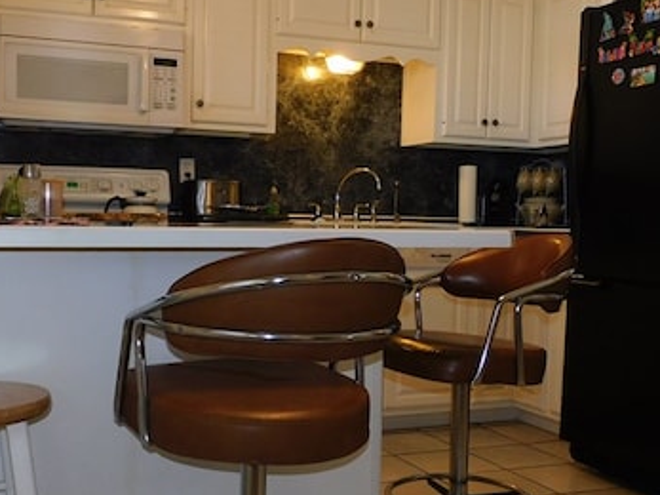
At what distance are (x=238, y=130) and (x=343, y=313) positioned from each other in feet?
8.77

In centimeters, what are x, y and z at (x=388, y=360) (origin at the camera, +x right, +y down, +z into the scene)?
(17, 32, 243)

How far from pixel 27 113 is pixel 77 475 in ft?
6.74

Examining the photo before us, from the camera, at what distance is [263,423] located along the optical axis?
1380 mm

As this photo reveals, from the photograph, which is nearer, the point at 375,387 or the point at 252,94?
the point at 375,387

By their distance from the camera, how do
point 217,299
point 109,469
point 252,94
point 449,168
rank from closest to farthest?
point 217,299 → point 109,469 → point 252,94 → point 449,168

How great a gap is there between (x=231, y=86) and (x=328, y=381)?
8.29 feet

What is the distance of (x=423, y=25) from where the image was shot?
424 cm

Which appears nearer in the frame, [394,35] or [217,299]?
[217,299]

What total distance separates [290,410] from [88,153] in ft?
9.40

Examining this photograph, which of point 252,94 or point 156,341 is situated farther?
point 252,94

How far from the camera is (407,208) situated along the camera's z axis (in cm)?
467

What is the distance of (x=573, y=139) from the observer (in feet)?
11.3

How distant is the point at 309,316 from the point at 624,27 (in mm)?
2354

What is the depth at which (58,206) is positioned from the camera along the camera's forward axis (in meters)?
2.42

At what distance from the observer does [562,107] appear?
4304 mm

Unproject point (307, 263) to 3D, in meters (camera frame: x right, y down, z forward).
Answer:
(-0.04, 0.03, 1.38)

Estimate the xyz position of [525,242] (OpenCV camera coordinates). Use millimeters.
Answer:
(543, -13, 2406)

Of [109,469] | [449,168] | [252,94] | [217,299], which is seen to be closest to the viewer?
[217,299]

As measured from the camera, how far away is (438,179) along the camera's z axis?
4749 mm

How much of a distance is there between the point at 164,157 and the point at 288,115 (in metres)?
0.71

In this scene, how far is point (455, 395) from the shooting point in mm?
2463

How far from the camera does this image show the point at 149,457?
1.94m
